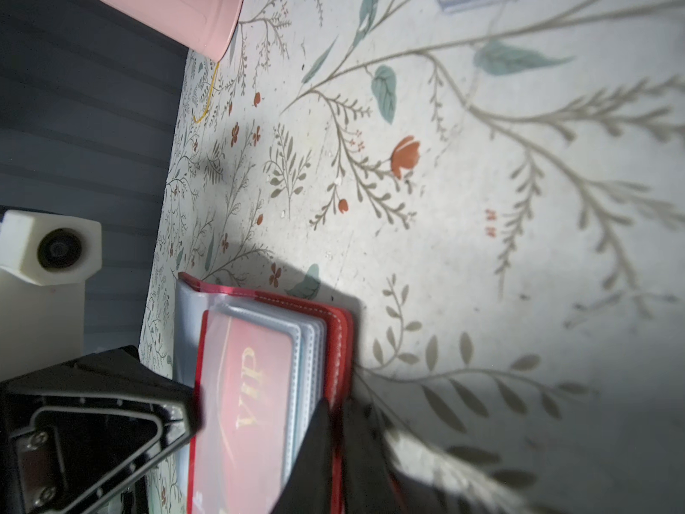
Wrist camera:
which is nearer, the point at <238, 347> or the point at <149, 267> The point at <238, 347>.
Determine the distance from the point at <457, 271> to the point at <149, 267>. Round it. About 56cm.
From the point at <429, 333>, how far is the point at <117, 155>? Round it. About 54cm.
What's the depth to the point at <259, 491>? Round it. About 10cm.
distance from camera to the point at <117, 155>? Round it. About 44cm.
